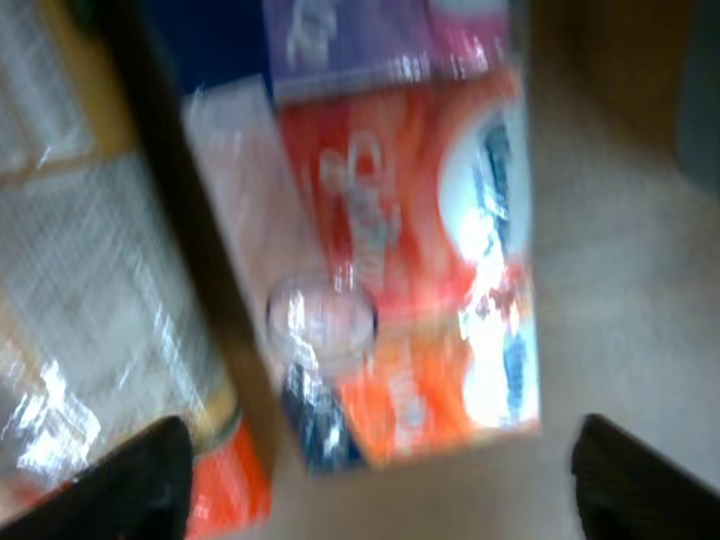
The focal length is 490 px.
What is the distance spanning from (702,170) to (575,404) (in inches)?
4.50

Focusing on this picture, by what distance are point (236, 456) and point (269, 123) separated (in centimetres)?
13.4

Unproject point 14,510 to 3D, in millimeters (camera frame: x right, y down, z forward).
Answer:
(-125, 88, 187)

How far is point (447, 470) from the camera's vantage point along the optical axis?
8.97 inches

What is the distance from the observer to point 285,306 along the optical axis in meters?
0.114

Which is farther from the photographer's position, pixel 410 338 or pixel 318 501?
pixel 318 501

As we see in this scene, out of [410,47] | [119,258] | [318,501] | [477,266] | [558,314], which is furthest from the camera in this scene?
[318,501]

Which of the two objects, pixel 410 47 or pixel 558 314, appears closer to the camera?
pixel 410 47

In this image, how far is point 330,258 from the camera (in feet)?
0.355

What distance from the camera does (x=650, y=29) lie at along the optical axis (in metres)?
0.141

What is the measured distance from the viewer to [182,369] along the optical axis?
15.9 centimetres

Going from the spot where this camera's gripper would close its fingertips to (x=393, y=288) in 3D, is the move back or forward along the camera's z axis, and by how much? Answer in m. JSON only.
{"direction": "forward", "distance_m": 0.018}

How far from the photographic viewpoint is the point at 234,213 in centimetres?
10.4

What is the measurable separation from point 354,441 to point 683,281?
0.480 ft

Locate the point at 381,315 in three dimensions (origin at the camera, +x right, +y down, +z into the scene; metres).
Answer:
(0.005, 0.011, 0.117)

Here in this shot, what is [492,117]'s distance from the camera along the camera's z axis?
3.85 inches

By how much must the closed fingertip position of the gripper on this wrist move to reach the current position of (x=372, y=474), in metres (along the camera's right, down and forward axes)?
(-0.001, 0.061, 0.131)

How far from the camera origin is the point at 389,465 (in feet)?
0.734

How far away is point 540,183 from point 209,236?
113 millimetres

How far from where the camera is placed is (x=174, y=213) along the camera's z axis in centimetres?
16.0

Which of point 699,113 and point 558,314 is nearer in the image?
point 699,113

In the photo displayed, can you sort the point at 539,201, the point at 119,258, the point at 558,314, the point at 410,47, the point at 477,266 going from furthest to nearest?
the point at 558,314 > the point at 539,201 > the point at 119,258 > the point at 477,266 > the point at 410,47

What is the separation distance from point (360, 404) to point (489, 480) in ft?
0.456

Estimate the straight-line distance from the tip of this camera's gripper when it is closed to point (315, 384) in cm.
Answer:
3.7

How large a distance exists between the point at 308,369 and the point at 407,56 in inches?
3.00

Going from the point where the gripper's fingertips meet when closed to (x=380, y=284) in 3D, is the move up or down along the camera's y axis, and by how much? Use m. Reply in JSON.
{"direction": "up", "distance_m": 0.031}

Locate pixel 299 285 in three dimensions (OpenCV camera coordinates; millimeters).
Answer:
(-13, 4, 111)
